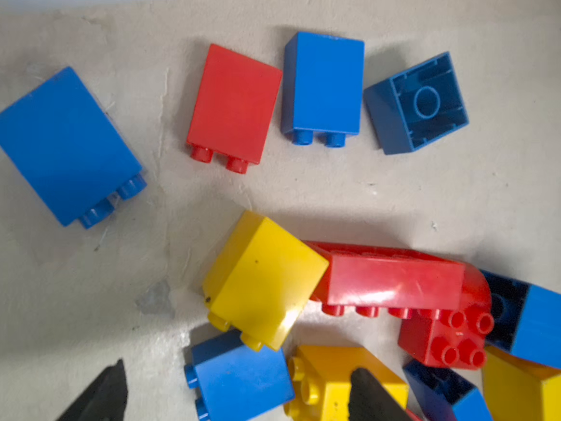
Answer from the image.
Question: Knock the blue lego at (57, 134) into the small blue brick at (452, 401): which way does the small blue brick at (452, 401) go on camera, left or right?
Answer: Right.

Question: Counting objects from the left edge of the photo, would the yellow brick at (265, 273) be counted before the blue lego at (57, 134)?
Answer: No.

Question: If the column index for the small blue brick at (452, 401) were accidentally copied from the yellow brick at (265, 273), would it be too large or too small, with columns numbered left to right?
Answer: Too small.

